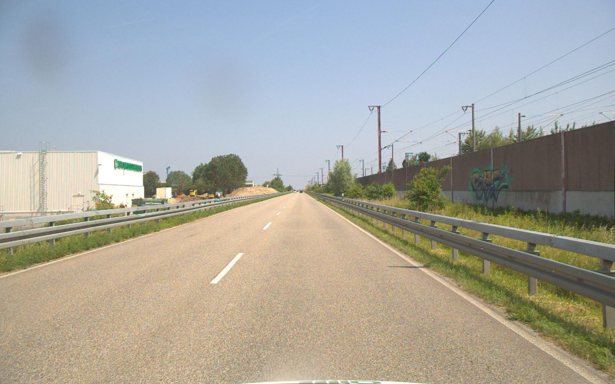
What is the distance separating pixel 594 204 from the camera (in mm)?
18303

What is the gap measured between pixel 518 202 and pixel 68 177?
58847 millimetres

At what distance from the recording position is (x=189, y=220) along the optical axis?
2574cm

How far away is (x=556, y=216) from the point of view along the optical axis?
66.6ft

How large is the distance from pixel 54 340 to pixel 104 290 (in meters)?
2.77

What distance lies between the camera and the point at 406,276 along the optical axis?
9.46 metres

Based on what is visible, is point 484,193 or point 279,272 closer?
point 279,272

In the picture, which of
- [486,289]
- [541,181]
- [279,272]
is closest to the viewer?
[486,289]

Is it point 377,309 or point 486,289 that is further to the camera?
point 486,289

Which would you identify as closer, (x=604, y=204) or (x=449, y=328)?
(x=449, y=328)

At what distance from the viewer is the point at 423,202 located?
91.9 ft

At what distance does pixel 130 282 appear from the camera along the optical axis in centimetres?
856

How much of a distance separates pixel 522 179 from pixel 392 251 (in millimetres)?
13371

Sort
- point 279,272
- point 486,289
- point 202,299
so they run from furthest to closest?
1. point 279,272
2. point 486,289
3. point 202,299

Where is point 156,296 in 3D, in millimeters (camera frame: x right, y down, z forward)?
(-2264, 1493, 7516)

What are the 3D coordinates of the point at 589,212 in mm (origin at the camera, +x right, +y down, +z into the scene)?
(9953, 819, 18610)

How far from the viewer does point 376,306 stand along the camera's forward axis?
6.93m

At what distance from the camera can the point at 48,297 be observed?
7578 mm

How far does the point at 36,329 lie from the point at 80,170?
2631 inches

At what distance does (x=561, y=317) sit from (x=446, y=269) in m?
3.60

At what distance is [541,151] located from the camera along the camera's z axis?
2224 cm

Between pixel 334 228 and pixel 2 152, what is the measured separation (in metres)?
60.7

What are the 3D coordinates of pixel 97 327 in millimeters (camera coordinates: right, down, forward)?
(-2408, 1484, 5787)
